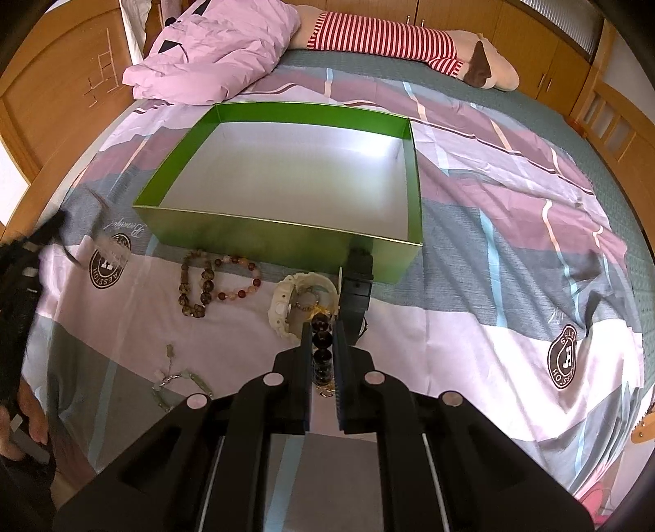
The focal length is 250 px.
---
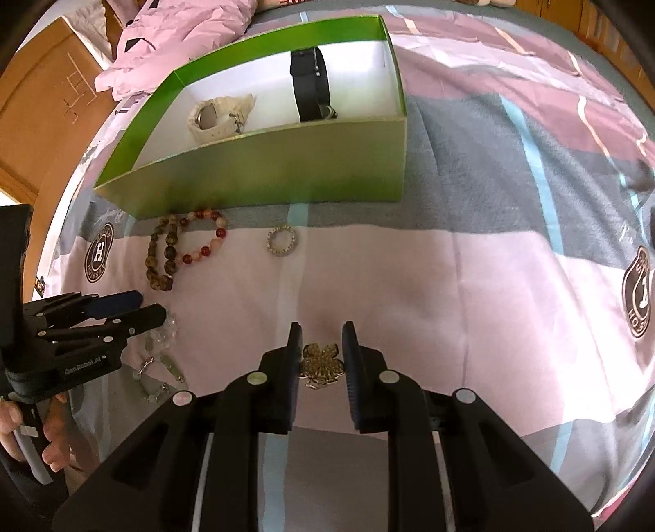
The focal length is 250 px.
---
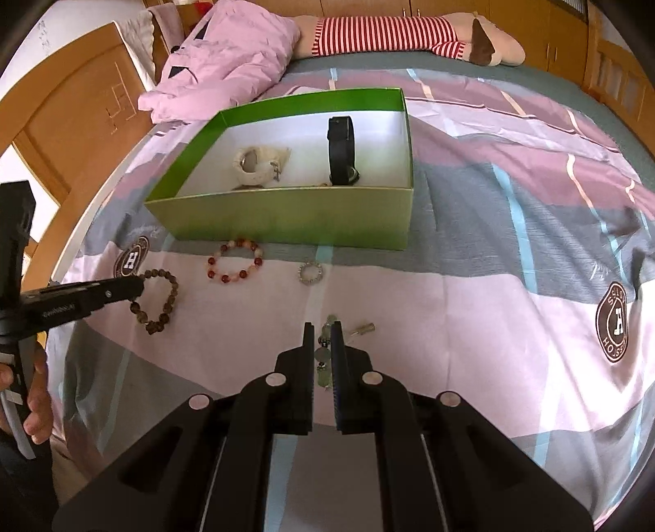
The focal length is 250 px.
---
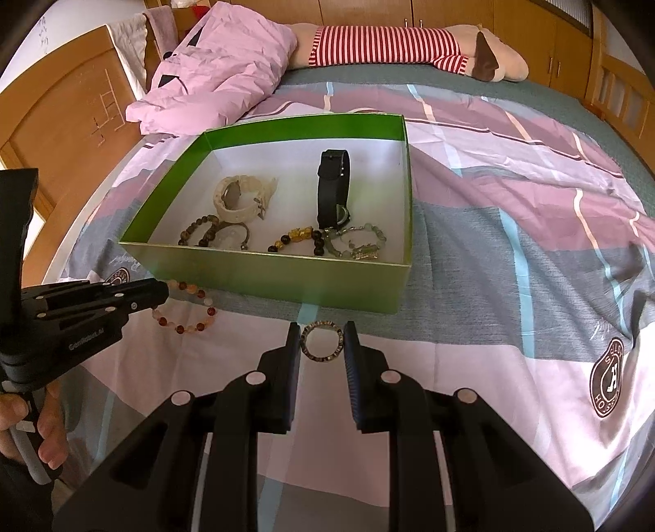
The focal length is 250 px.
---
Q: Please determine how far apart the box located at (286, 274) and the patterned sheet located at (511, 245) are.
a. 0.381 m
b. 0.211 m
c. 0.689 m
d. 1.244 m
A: b
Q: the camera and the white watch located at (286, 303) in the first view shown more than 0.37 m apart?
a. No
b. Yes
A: a
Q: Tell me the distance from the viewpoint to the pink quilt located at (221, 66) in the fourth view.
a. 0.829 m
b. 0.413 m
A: b
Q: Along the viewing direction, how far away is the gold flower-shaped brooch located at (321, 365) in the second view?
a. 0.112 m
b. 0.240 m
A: a
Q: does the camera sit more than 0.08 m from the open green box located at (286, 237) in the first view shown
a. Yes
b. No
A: a
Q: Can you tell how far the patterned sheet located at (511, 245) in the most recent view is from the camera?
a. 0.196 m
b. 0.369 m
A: a
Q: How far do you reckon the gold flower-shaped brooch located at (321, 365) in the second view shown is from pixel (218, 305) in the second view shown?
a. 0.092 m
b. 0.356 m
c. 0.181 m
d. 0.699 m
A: a
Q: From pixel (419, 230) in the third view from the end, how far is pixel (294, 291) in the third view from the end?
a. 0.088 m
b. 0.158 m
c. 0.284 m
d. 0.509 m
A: a
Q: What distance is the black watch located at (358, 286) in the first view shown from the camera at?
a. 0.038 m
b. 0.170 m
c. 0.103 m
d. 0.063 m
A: b
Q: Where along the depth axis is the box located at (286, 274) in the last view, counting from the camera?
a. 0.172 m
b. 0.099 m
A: a
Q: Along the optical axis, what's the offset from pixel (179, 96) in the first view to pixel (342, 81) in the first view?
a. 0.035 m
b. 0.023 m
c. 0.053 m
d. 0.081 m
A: d
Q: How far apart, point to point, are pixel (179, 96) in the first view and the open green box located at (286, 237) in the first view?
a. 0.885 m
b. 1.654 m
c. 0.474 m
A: c
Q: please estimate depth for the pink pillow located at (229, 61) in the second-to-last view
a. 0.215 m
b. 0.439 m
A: b
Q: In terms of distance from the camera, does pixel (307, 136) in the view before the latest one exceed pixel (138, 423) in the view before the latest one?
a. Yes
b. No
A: a
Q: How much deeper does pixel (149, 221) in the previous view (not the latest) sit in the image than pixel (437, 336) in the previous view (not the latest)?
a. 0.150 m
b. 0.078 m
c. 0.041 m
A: a
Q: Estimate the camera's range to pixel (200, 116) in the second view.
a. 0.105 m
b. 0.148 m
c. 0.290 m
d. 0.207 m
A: d
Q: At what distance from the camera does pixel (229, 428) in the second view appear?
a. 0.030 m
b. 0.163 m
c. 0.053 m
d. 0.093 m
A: c
